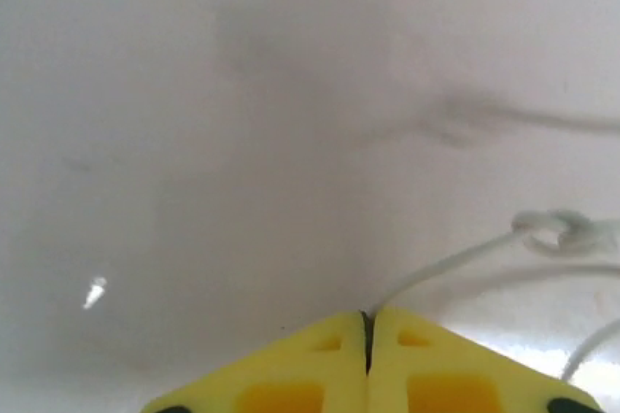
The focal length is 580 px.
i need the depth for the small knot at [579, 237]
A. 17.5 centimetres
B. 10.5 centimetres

B

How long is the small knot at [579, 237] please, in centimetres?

1.6 centimetres

